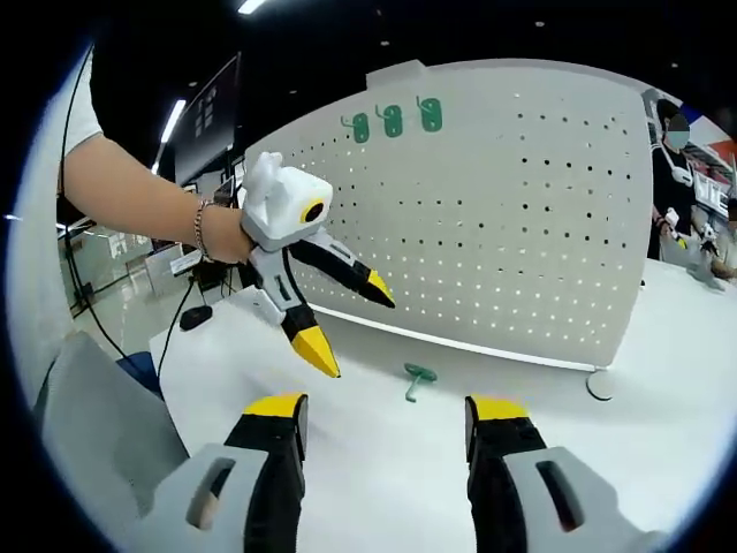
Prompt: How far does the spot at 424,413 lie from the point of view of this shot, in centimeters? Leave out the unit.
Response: 24.1

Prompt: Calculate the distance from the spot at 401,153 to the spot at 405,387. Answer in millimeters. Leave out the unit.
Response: 293

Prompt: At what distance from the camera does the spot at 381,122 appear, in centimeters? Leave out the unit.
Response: 27.0

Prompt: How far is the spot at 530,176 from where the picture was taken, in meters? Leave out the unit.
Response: 0.208

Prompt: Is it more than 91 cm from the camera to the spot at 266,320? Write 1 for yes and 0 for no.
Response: 0

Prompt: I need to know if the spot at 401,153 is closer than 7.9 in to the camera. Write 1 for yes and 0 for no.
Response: 0

